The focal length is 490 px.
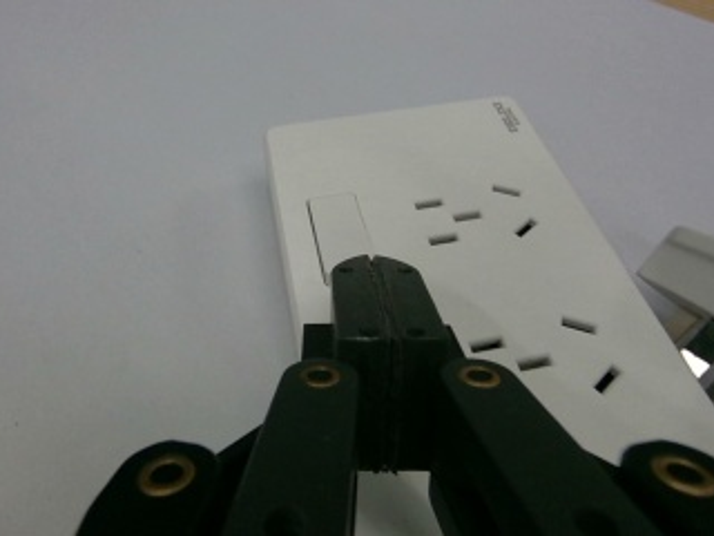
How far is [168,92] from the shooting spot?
201 millimetres

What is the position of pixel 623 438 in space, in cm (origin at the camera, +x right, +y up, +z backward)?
(5.5, -3.5, -10.2)

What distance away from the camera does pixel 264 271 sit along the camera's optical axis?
0.151 metres

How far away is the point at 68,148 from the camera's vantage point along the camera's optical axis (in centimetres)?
18.0

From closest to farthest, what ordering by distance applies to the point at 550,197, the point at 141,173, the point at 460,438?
the point at 460,438, the point at 550,197, the point at 141,173

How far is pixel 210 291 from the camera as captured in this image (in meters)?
0.146

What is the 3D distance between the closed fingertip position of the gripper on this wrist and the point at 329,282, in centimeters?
0.9

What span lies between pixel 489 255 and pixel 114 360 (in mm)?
106

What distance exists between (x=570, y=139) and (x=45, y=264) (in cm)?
19.2

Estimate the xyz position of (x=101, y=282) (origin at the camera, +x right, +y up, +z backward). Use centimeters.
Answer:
(-8.0, -0.5, -14.7)

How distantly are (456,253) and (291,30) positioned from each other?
16.1cm

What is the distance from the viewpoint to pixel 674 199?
175 mm

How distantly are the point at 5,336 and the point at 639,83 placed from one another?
0.839 feet

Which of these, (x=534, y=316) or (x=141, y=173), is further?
(x=141, y=173)

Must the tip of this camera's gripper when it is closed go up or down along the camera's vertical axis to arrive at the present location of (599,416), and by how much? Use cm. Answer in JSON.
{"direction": "down", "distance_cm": 2.5}

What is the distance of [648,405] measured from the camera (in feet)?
0.349

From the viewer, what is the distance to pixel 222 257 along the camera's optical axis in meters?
0.154

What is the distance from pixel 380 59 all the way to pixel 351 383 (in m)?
0.186

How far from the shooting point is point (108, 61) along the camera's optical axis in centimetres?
21.3

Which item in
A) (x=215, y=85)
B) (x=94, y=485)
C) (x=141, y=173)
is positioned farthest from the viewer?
(x=215, y=85)

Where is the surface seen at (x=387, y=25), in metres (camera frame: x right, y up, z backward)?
(0.014, 0.116, -0.233)

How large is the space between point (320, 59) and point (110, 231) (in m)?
0.120

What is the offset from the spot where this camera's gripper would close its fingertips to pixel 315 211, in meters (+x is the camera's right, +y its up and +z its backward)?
(-0.014, 0.022, -0.022)

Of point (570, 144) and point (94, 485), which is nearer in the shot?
point (94, 485)

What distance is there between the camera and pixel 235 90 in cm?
20.3

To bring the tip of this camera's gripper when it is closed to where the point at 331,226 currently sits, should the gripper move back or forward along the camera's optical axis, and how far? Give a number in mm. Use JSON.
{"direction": "forward", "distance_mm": 18}
